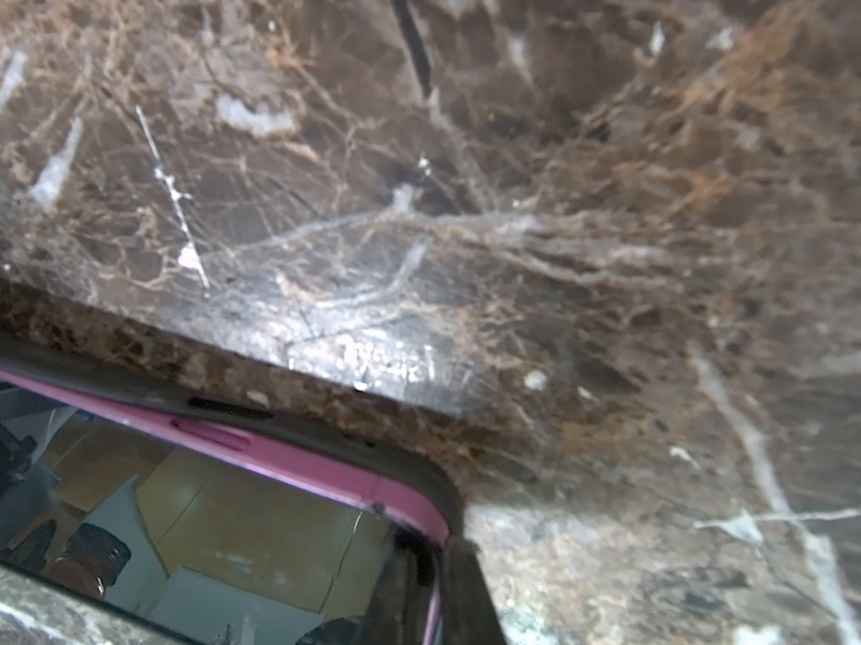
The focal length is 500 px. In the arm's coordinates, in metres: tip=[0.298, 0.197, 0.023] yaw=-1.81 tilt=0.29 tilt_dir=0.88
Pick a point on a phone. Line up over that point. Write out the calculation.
Phone: pixel (214, 516)
Where the gripper would land: (444, 508)
Offset right in the image ≈ -0.059 m
Offset up in the image ≈ -0.014 m
Image right, in the arm's axes = (cos(yaw), sin(yaw)) = (cos(-1.81), sin(-1.81)) = (-0.237, -0.972)
Image up, in the arm's axes = (-sin(yaw), cos(yaw)) = (0.972, -0.237)
Move = offset right * image right + offset up * image up = -0.059 * (-0.237, -0.972) + (-0.014) * (0.972, -0.237) = (0.000, 0.061) m
Target = tip + move = (0.298, 0.197) + (0.000, 0.061) = (0.298, 0.258) m
Distance to move = sqrt(0.000^2 + 0.061^2) = 0.061 m
Lined up already (within 0.02 m)? 0.061 >= 0.02, so no
